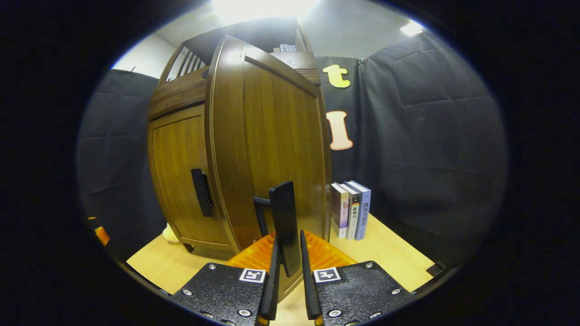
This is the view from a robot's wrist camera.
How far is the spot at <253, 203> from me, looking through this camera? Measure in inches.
roughly 5.7 inches
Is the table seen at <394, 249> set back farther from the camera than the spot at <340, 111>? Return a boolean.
false
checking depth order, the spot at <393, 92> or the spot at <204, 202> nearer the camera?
the spot at <204, 202>
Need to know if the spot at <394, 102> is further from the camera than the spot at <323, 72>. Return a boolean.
false
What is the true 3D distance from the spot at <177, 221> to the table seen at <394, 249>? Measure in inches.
roughly 29.0 inches
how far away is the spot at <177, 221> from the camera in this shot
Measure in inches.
roughly 11.8 inches
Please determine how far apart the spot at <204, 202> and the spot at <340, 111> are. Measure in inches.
roughly 45.2 inches
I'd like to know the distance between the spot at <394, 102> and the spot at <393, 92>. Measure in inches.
roughly 3.5 inches
